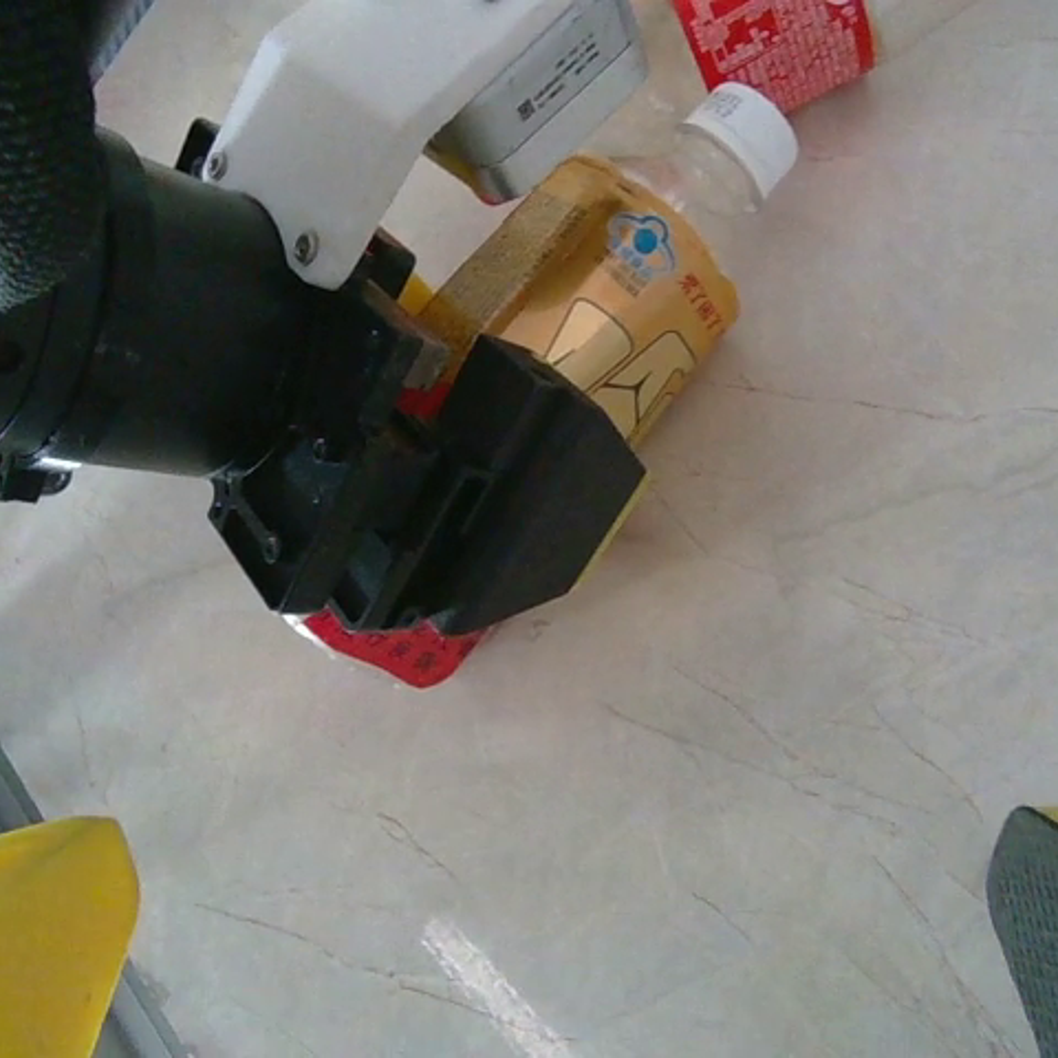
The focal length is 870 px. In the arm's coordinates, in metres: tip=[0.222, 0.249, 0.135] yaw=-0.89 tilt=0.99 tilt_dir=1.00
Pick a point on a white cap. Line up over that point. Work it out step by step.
White cap: at (739, 115)
Spot straight below the gripper: (806, 903)
Gap right in the picture ≈ 0.019 m, ignoring height (the point only appears left of the landing spot because of the viewpoint)
Gap up in the picture ≈ 0.188 m
Picture right, in the arm's axes = (cos(yaw), sin(yaw)) = (cos(-0.89), sin(-0.89)) = (0.629, -0.777)
Picture up, in the arm's axes = (-sin(yaw), cos(yaw)) = (0.777, 0.629)
Move = gap right * picture right + gap up * picture up = 0.019 * (0.629, -0.777) + 0.188 * (0.777, 0.629) = (0.158, 0.103) m
New position = tip + move = (0.222, 0.249) + (0.158, 0.103) = (0.380, 0.352) m
Distance to move = sqrt(0.158^2 + 0.103^2) = 0.189 m
Lined up already (within 0.02 m)? 0.189 >= 0.02, so no
